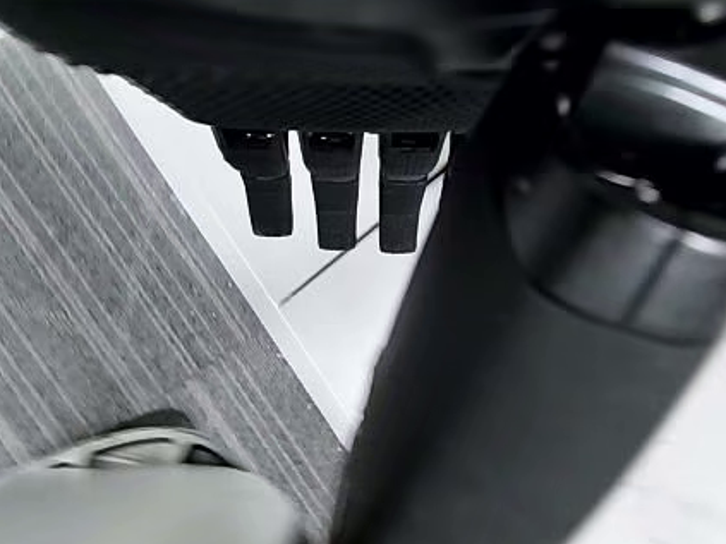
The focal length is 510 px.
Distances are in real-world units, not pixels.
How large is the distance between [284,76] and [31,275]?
2.009ft

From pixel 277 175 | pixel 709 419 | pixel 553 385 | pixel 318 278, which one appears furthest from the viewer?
pixel 318 278

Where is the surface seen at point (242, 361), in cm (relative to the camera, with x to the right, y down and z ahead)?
(-14.5, 10.8, 62.3)

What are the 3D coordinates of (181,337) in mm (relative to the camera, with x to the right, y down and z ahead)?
(-213, 76, 604)

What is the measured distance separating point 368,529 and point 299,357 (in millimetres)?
533

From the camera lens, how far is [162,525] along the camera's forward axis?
0.486 feet

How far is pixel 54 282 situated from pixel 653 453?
0.586 m

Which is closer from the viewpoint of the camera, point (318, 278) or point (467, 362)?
point (467, 362)

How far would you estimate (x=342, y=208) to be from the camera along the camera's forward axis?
16.1 cm

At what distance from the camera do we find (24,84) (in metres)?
0.596

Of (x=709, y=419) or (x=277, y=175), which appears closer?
(x=277, y=175)

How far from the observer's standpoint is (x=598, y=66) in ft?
0.135

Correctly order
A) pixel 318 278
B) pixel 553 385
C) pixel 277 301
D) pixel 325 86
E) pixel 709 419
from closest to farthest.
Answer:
pixel 553 385 → pixel 325 86 → pixel 709 419 → pixel 318 278 → pixel 277 301

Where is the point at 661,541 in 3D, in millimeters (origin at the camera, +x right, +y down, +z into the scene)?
(148, 133, 250)

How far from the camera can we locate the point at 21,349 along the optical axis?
547 mm

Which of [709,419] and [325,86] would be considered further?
[709,419]

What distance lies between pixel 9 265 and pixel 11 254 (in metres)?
0.011

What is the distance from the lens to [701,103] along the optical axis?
0.043m

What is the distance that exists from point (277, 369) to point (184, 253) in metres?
0.181

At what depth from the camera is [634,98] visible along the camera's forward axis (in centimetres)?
4.2

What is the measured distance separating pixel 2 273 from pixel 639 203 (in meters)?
0.657

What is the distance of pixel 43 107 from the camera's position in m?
0.598

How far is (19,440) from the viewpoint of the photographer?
530 mm
